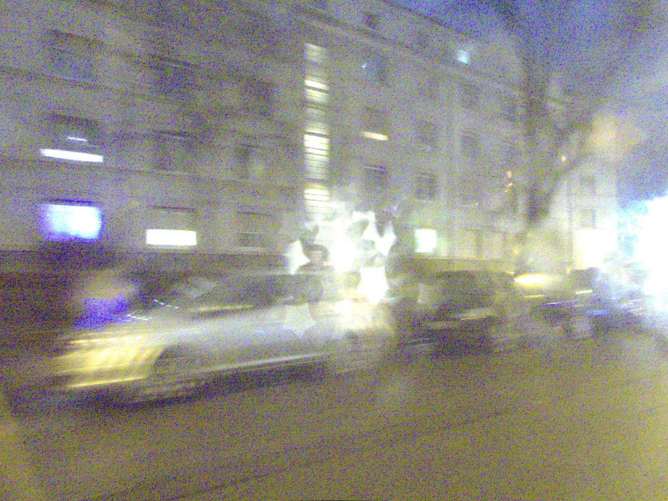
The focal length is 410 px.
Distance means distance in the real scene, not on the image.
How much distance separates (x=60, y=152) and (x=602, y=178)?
139ft

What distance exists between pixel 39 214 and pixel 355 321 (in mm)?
14451

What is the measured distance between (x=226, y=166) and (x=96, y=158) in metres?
4.97

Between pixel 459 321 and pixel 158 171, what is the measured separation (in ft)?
46.2

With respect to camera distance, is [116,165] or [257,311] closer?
[257,311]

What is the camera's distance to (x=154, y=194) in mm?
16742

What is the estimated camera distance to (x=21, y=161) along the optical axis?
48.0 feet

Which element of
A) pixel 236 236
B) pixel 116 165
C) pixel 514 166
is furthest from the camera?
pixel 514 166

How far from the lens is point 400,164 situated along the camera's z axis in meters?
23.4

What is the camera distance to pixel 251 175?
62.5 ft

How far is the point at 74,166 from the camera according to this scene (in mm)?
15386

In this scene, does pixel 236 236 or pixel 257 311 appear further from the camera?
pixel 236 236

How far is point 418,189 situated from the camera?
24650 mm

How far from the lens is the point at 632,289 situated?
10134 millimetres

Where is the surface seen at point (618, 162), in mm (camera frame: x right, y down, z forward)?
(26513, -7870, 38159)

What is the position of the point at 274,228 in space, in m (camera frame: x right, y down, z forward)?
(-2.82, -0.99, 19.33)

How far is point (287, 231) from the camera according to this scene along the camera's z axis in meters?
19.7

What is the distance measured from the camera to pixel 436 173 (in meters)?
24.7

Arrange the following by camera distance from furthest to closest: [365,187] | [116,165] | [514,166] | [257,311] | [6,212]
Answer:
1. [514,166]
2. [365,187]
3. [116,165]
4. [6,212]
5. [257,311]

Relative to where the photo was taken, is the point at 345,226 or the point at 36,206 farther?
the point at 345,226

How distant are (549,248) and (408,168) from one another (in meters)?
13.9

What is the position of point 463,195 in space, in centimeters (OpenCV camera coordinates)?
(897, -364, 2842)

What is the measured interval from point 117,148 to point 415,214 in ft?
50.2
